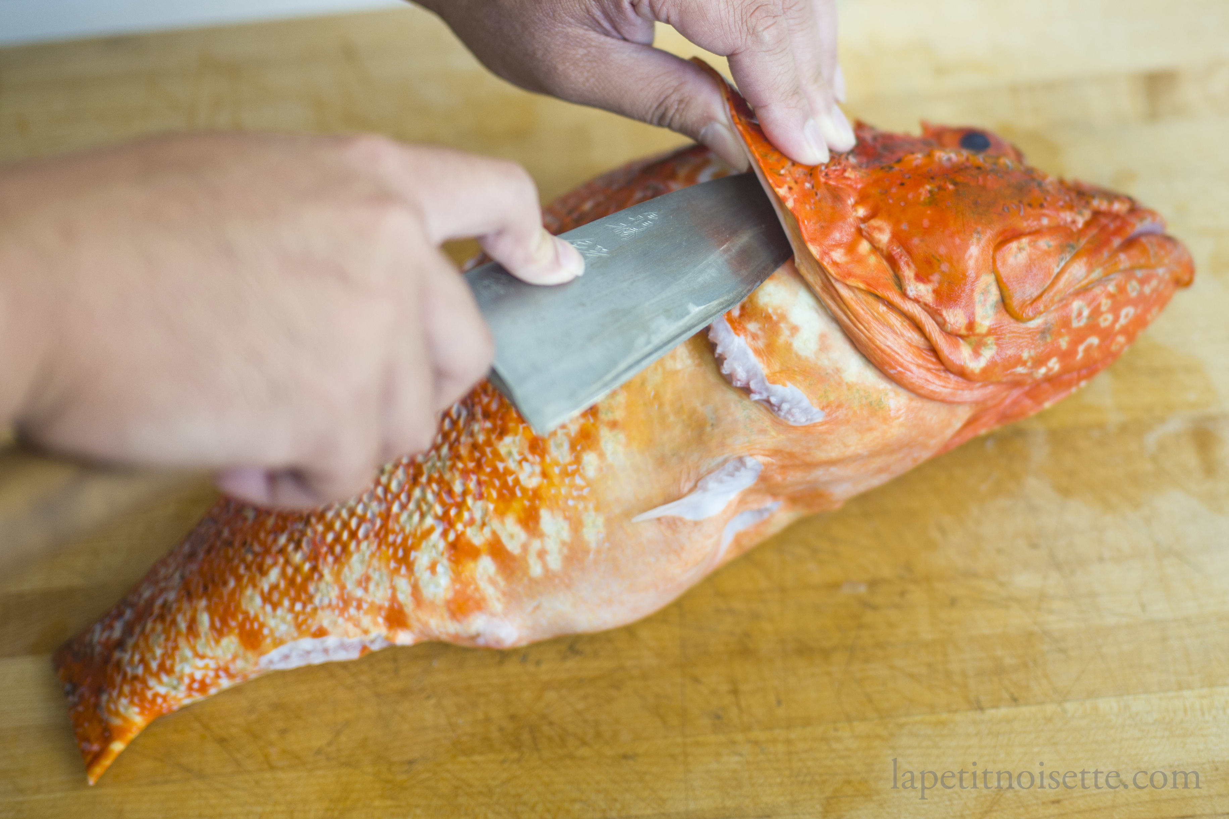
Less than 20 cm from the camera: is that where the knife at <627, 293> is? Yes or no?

No.

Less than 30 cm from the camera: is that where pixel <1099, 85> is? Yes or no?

No.

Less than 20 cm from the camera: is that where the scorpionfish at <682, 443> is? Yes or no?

No.

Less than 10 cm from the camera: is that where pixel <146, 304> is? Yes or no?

No.

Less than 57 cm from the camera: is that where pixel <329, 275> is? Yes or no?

Yes.

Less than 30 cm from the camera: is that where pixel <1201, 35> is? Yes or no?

No.

